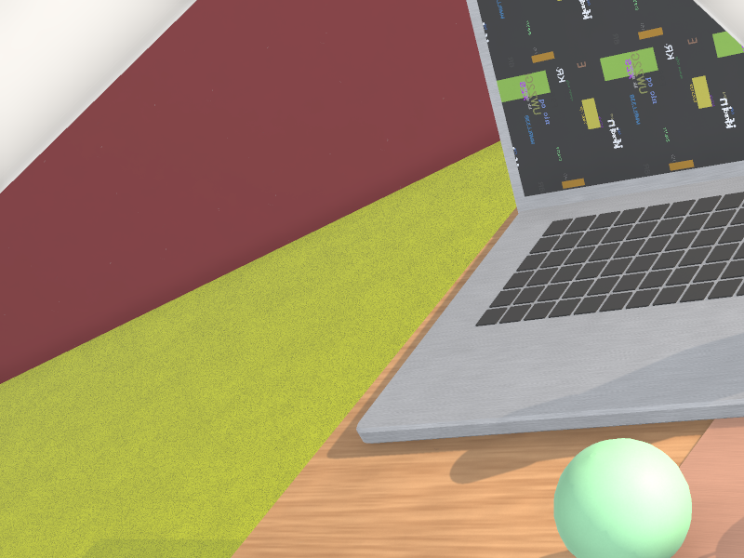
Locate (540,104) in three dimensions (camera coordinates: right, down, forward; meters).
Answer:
(0.111, -0.115, 1.384)

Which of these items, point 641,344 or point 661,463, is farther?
point 641,344

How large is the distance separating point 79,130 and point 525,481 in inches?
108.72

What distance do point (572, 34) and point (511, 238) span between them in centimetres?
14.0

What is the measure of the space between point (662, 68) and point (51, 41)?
0.628 metres

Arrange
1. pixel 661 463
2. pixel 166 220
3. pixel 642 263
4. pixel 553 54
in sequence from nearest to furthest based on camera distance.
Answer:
pixel 661 463
pixel 642 263
pixel 553 54
pixel 166 220

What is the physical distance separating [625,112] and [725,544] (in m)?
0.405

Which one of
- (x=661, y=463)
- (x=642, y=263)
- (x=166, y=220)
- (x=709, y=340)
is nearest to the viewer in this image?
(x=661, y=463)

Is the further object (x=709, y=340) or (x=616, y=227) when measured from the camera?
(x=616, y=227)

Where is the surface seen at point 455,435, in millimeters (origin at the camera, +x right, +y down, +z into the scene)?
(48, 91, 1225)

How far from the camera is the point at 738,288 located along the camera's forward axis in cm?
118.6

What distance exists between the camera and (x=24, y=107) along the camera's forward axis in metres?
0.783

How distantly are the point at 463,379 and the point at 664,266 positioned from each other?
0.450 feet

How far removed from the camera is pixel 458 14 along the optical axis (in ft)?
12.239

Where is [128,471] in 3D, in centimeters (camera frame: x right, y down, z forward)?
(-39.8, 31.6, 343.8)

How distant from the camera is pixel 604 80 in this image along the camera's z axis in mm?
1347

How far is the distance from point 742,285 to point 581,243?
166 mm

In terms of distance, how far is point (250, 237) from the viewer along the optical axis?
3.917 meters

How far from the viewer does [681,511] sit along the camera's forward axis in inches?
39.29

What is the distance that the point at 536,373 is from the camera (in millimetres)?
1220

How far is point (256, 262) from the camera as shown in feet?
12.873

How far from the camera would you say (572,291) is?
1.281 meters

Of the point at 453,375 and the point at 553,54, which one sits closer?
the point at 453,375
